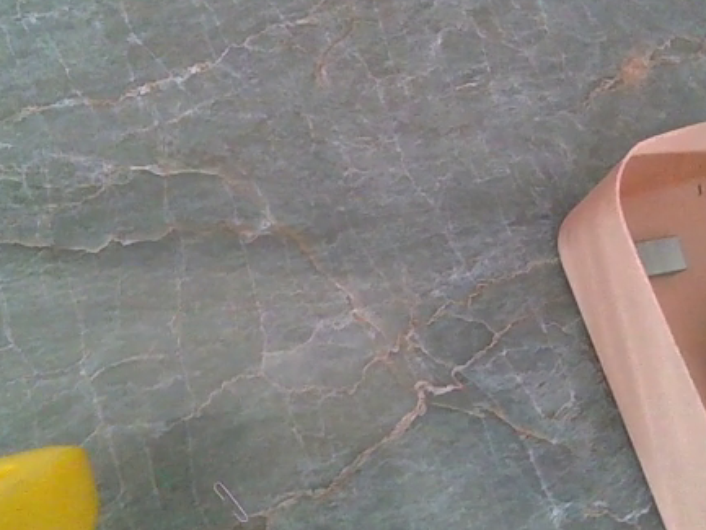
- pixel x=38, y=291 camera depth: 6.7 inches
- pixel x=108, y=56 to pixel x=79, y=36 dist: 0.4 inches
- pixel x=101, y=349 depth estimate: 6.7 inches
- pixel x=297, y=92 z distance from camera: 8.0 inches
- real distance pixel x=38, y=291 to pixel x=101, y=349: 0.9 inches
- pixel x=108, y=56 distance to camera: 7.5 inches
- pixel x=149, y=7 to pixel x=465, y=325 dist: 5.4 inches
- camera-to-pixel x=465, y=325 distance: 7.7 inches
